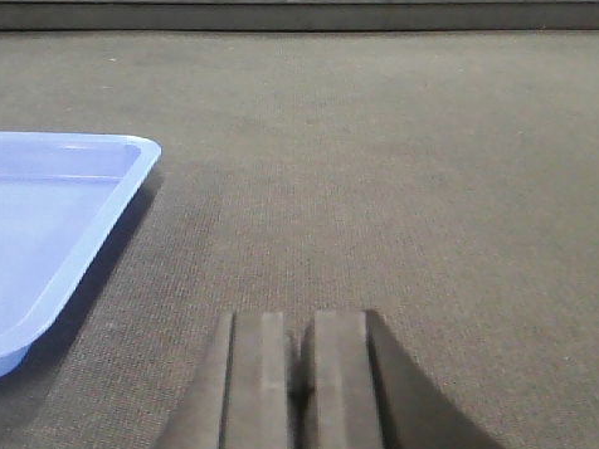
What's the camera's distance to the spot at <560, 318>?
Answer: About 0.337 m
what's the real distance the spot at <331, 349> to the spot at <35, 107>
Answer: About 0.613 m
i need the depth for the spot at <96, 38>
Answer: About 0.891 m
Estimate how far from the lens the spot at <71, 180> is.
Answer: About 0.474 m
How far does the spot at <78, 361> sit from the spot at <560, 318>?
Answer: About 0.247 m
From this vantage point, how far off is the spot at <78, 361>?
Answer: About 0.303 m
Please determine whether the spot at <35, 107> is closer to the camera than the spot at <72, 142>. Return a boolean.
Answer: False
